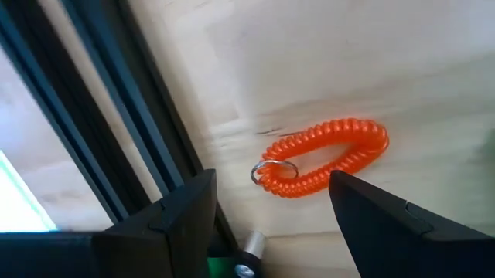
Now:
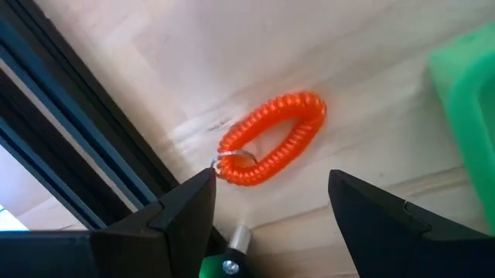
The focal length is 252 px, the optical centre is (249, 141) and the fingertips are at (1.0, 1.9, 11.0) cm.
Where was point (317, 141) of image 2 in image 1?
[368, 170]
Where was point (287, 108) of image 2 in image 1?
[350, 132]
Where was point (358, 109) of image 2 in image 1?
[418, 148]
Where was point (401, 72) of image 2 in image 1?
[473, 124]
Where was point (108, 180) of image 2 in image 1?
[139, 157]
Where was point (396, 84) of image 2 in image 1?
[464, 134]
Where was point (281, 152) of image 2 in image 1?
[328, 172]
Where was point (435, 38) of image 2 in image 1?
out of view
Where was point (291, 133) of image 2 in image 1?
[344, 157]
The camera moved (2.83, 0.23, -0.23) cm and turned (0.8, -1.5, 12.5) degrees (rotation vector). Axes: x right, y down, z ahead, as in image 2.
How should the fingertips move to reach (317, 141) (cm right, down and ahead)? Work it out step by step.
In image 1: (368, 170)
Lens distortion: small
With the camera's turn undone = (368, 170) rotated by (-0.8, 1.5, -12.5) degrees = (380, 146)
Parallax in x = 380 - 317 = 63 px
Pixels from centre = 380 - 249 = 131 px
Depth = (focal length · move right - pixels from centre · move ahead) / parallax = (252 · 2.83 - 131 · (-0.23)) / 63 = (713.16 - (-30.13)) / 63 = 743.29 / 63 = 11.8 cm
Right of the camera = (x - centre x) · depth / focal length = (317 - 249) · 11.8 / 252 = 3.2 cm
Down from the camera = (y - centre y) · depth / focal length = (141 - 141) · 11.8 / 252 = 0.0 cm
From the fingertips = (right, down, depth) - fingertips = (3.2, 0.0, 11.8) - (1.0, 1.9, 11.0) = (2.2, -1.9, 0.8) cm
Between the fingers? maybe
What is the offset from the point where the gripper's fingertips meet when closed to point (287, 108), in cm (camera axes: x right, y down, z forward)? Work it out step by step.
In image 1: (350, 132)
Lens distortion: small
With the camera's turn undone = (350, 132) rotated by (-0.8, 1.5, -12.5) degrees = (354, 113)
Parallax in x = 354 - 287 = 67 px
Pixels from centre = 354 - 249 = 105 px
Depth = (focal length · move right - pixels from centre · move ahead) / parallax = (252 · 2.83 - 105 · (-0.23)) / 67 = (713.16 - (-24.15)) / 67 = 737.31 / 67 = 11.0 cm
Right of the camera = (x - centre x) · depth / focal length = (287 - 249) · 11.0 / 252 = 1.7 cm
Down from the camera = (y - centre y) · depth / focal length = (108 - 141) · 11.0 / 252 = -1.4 cm
From the fingertips = (right, down, depth) - fingertips = (1.7, -1.4, 11.0) - (1.0, 1.9, 11.0) = (0.7, -3.3, 0.0) cm
Between the fingers? no
